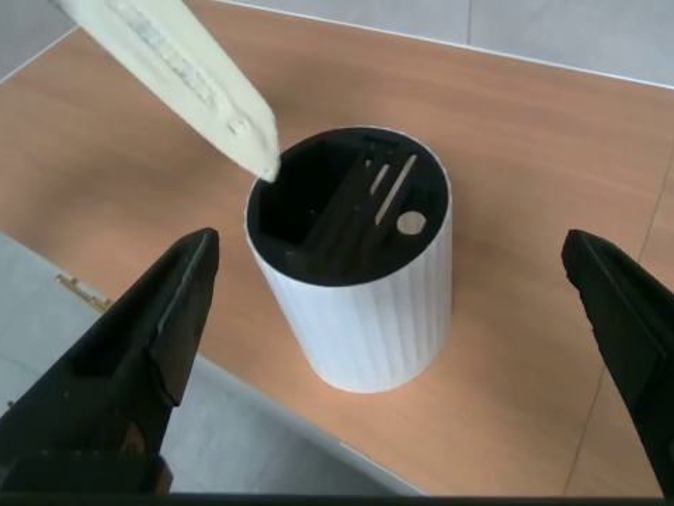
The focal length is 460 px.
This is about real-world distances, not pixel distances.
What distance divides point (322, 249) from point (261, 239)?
4.5 cm

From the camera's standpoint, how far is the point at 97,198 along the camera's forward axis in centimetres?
70.6

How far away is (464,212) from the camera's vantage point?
0.559m

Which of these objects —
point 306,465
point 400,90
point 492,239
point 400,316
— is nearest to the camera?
point 400,316

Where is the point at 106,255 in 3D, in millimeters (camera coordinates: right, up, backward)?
(-309, -3, -632)

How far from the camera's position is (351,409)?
44.8 centimetres

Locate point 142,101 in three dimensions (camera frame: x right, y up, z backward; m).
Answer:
(-0.346, 0.270, -0.835)

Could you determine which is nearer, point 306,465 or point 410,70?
point 410,70

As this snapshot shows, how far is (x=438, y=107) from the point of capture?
2.241ft

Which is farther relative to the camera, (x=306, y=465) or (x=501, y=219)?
(x=306, y=465)

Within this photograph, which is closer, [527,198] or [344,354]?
[344,354]

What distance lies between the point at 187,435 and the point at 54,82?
0.945m

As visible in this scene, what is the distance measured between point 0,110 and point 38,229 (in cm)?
37.7

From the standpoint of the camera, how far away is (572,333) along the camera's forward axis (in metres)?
0.450

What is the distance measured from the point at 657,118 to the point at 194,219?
625mm

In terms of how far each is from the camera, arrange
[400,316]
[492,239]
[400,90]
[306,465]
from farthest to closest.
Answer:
[306,465] → [400,90] → [492,239] → [400,316]

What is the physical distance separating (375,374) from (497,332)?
144 mm

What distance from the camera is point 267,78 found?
2.659 feet

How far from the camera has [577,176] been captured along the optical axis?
560 millimetres

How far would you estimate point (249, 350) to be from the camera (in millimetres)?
503

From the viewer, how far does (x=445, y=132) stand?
65.0cm

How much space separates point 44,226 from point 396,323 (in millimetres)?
594

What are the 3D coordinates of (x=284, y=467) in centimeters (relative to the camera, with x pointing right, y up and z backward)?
(-13.5, -55.5, -119.6)
